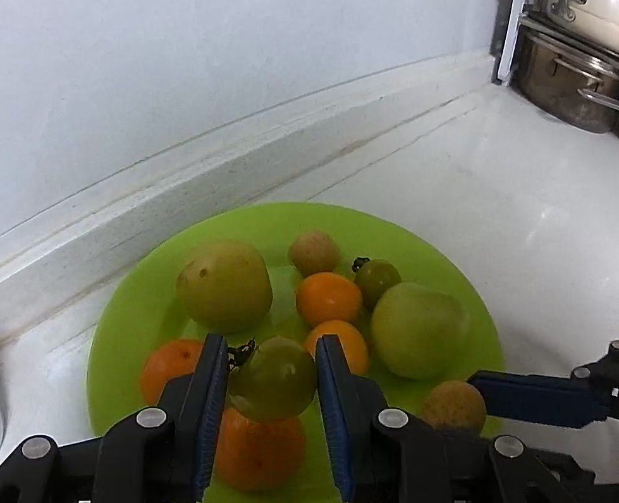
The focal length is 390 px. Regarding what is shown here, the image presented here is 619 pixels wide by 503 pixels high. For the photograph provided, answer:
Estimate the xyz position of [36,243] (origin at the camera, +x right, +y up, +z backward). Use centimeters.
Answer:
(-16.6, 0.5, -19.5)

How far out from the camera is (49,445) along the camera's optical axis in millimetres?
61

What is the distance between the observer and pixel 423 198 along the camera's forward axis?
317 millimetres

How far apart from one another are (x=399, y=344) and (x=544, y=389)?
7.3 cm

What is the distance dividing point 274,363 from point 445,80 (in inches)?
17.53

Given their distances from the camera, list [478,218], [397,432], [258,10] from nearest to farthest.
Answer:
1. [397,432]
2. [258,10]
3. [478,218]

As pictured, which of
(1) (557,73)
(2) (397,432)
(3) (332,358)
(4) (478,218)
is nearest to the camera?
(2) (397,432)

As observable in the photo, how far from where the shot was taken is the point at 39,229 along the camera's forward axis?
195mm

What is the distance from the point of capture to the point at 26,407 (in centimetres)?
16.8

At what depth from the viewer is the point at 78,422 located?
16.9 cm

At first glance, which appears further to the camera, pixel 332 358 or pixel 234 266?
pixel 234 266

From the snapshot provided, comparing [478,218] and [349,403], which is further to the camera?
[478,218]

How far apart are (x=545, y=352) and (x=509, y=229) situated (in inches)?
4.58

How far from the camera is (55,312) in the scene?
0.216m

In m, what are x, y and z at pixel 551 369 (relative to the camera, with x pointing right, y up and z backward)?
(0.156, -0.074, -0.205)

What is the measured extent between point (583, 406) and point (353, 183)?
0.255m

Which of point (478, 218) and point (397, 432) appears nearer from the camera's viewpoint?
point (397, 432)

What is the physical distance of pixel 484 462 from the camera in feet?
0.227

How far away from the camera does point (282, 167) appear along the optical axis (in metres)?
0.311

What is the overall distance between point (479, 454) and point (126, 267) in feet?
0.792

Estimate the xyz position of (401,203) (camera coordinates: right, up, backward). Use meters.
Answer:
(0.076, 0.039, -0.310)

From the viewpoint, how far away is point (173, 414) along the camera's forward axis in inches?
3.21

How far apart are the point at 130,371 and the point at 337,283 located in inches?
4.67
